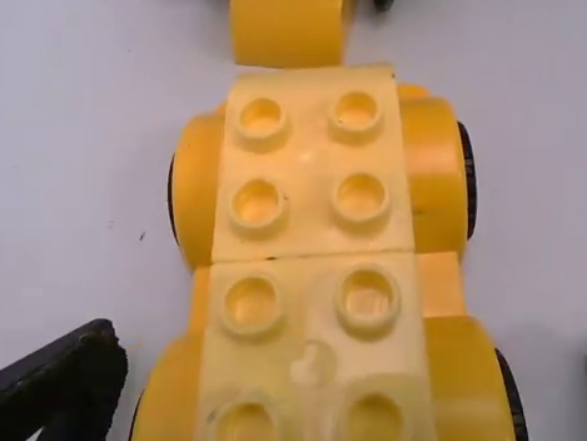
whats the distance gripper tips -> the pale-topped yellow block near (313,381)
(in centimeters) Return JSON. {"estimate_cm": 3.4}
